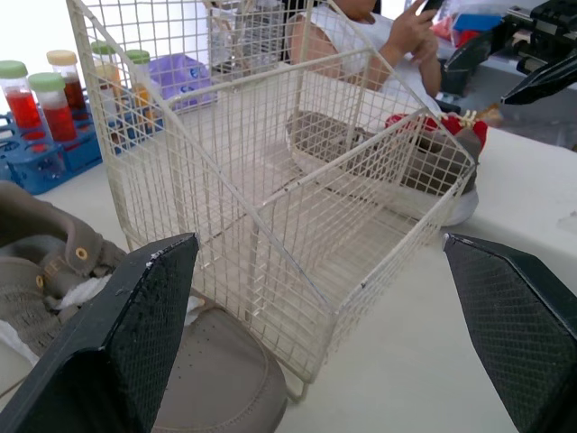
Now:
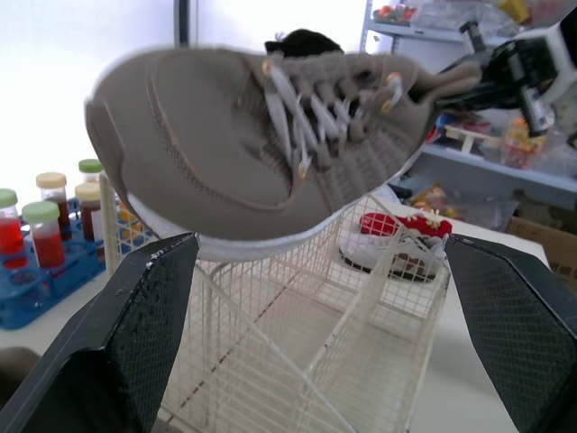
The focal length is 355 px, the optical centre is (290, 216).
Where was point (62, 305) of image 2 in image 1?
[77, 179]
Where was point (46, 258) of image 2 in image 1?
[57, 130]
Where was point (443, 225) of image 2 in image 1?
[478, 125]
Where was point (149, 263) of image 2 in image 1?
on the gripper
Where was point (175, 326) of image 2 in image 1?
on the gripper
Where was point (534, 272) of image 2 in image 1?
on the gripper
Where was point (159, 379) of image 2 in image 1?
on the gripper
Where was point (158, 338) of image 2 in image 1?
on the gripper
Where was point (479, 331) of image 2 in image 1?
on the gripper
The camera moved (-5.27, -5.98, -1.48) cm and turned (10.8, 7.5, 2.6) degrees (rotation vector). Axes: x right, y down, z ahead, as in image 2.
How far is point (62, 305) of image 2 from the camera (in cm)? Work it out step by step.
In image 1: (77, 179)
Lens distortion: small
Without the rotation = (77, 179) rotated by (-10.8, -7.5, -2.6) degrees = (8, 258)
Parallax in x = 8 - 62 = -54 px
Pixels from centre = 8 - 290 = -282 px
Depth = (focal length · move right - pixels from centre · move ahead) / parallax = (355 · (-5.27) - (-282) · (-1.48)) / (-54) = (-1870.85 - 417.36) / (-54) = -2288.21 / (-54) = 42.4 cm
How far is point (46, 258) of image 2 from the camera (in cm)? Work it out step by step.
In image 1: (57, 130)
Lens distortion: small
Without the rotation = (57, 130) rotated by (-10.8, -7.5, -2.6) degrees = (-11, 206)
Parallax in x = -11 - 46 = -57 px
Pixels from centre = -11 - 290 = -301 px
Depth = (focal length · move right - pixels from centre · move ahead) / parallax = (355 · (-5.27) - (-301) · (-1.48)) / (-57) = (-1870.85 - 445.48) / (-57) = -2316.33 / (-57) = 40.6 cm
